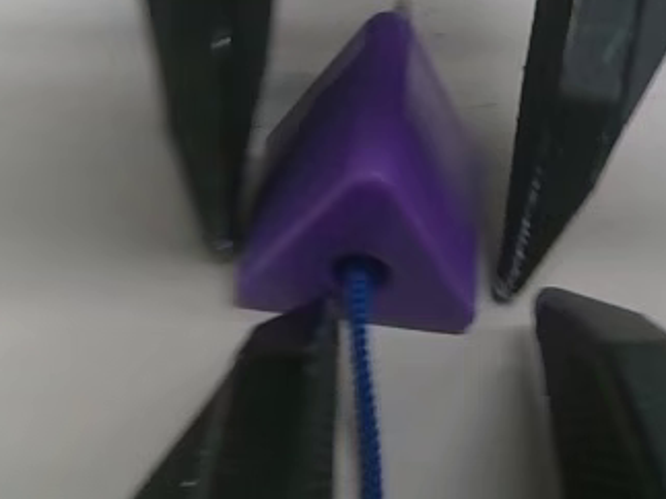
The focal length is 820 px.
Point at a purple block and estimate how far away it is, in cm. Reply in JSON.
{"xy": [372, 159], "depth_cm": 9.3}
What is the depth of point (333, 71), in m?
0.119
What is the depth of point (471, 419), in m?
0.099
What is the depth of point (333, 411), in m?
0.082
